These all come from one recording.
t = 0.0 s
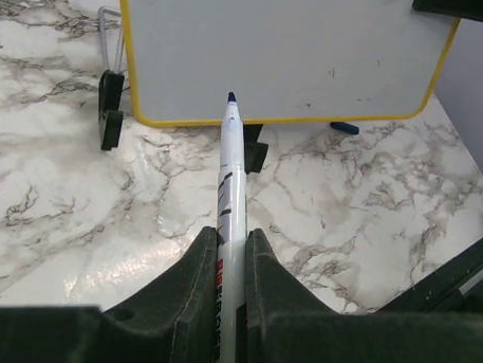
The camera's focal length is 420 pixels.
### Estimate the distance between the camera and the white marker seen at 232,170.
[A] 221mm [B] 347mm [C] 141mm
[C]

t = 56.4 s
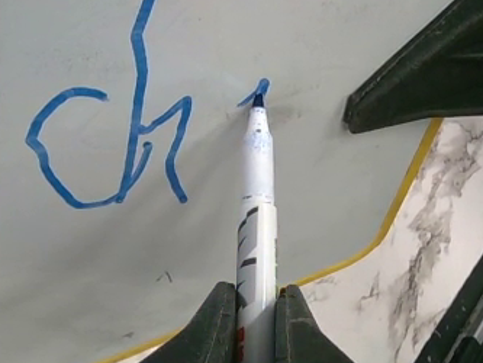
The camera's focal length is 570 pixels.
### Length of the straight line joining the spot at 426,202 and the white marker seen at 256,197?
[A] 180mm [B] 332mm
[B]

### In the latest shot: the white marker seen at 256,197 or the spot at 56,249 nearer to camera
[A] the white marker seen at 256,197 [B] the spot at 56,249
[A]

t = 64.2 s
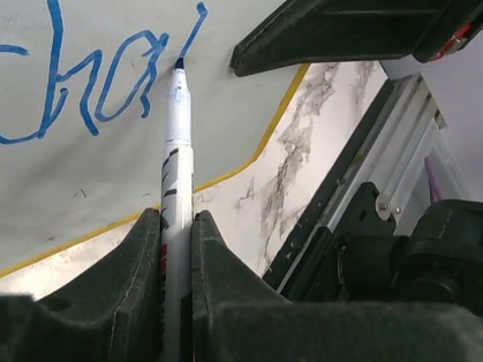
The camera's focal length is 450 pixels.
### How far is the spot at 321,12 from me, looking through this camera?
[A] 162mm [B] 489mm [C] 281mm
[A]

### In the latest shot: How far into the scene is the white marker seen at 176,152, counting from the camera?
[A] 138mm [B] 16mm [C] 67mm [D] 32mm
[A]

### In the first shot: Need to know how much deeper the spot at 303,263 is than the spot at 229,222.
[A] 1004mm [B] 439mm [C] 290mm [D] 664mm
[C]

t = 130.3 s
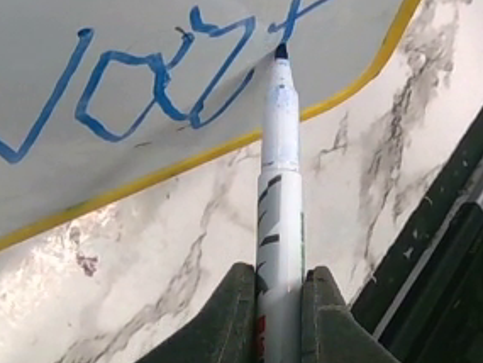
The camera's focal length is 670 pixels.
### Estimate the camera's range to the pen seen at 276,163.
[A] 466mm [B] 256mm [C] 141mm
[C]

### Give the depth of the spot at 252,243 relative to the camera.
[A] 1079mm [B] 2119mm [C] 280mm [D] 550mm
[C]

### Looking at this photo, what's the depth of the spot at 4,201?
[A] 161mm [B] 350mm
[A]

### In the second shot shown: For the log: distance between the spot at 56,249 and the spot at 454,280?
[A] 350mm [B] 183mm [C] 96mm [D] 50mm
[A]

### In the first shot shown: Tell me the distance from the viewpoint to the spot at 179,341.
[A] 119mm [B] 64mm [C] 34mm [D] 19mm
[B]

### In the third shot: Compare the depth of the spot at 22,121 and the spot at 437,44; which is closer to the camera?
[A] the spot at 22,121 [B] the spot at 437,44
[A]

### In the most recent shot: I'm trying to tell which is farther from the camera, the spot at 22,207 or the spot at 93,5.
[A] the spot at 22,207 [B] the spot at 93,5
[A]

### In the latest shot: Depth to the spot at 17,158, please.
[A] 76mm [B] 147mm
[B]

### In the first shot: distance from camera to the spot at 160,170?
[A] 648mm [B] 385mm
[B]

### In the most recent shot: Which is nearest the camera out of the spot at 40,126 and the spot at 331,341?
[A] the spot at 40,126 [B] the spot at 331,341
[B]

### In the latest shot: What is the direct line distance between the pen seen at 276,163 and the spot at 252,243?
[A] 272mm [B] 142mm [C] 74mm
[B]

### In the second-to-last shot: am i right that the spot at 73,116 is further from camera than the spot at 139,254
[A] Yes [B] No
[A]

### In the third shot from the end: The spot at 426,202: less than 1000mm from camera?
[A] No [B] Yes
[B]

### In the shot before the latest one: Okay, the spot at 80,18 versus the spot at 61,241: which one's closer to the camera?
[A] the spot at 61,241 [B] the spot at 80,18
[B]

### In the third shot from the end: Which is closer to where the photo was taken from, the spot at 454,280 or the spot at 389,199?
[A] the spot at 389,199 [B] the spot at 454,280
[A]

